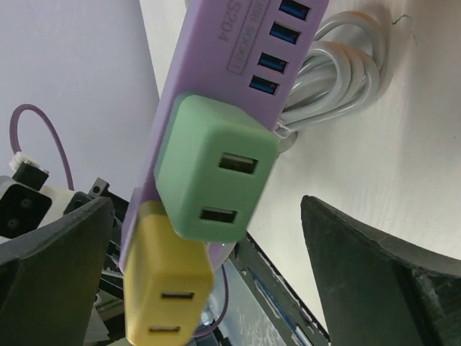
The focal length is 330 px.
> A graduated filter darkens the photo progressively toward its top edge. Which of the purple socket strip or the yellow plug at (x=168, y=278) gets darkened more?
the purple socket strip
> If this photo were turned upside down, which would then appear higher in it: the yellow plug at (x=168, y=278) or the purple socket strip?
the yellow plug
